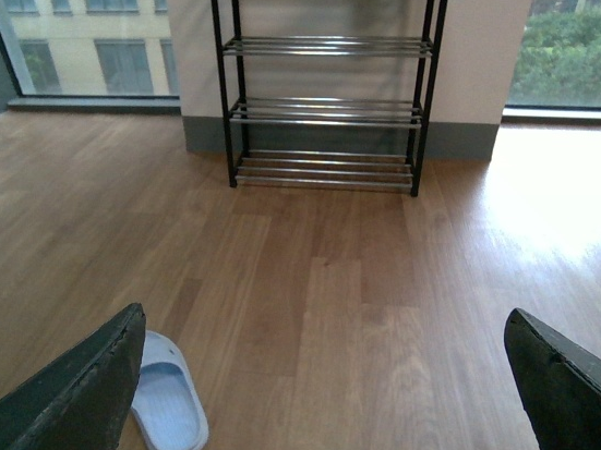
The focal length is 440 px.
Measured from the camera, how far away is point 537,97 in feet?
5.185

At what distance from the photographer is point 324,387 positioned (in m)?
0.690

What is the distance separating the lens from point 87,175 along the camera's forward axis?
4.243ft

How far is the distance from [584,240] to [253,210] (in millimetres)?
802

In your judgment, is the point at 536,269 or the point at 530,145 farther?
the point at 530,145

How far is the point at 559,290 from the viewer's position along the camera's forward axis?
34.68 inches

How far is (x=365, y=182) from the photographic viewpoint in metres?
1.266

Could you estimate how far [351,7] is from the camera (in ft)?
3.733

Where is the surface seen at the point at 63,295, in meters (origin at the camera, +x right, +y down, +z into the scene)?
(-0.472, 0.141, 0.851)

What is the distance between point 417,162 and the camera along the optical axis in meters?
1.201

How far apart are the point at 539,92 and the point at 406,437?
141.9 centimetres

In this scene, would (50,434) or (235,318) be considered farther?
(235,318)

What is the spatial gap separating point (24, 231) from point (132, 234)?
0.896ft

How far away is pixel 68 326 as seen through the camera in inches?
30.89

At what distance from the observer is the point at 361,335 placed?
78.0 centimetres

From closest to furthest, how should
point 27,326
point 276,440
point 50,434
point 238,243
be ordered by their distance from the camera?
point 50,434 → point 276,440 → point 27,326 → point 238,243

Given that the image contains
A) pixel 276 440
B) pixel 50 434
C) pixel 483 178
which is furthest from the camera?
pixel 483 178

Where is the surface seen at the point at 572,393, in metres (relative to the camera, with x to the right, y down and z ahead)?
(0.050, 0.031, 0.080)

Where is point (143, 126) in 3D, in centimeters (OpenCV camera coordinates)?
(-60.0, -37.5, 164.0)

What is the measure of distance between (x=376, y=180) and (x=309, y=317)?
1.958 ft

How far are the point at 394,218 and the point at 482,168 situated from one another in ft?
1.446

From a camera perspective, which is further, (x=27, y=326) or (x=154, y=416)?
(x=27, y=326)

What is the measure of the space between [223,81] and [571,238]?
3.107 feet
